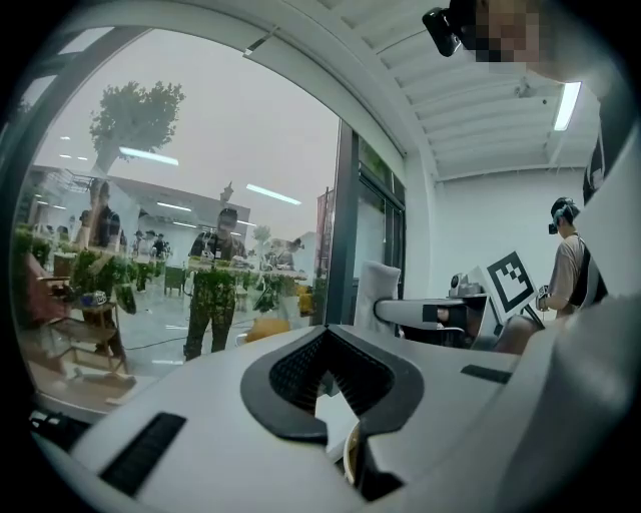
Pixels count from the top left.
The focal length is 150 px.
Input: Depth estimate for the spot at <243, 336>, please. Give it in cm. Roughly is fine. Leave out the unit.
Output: 63
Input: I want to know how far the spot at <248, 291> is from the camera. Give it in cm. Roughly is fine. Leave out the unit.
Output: 67
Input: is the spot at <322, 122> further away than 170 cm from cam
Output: No
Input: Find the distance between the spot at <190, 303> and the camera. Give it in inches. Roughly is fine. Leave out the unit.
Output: 20
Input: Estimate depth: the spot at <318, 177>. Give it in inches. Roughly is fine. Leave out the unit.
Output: 36
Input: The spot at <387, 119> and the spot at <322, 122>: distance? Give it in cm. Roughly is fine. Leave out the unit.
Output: 66
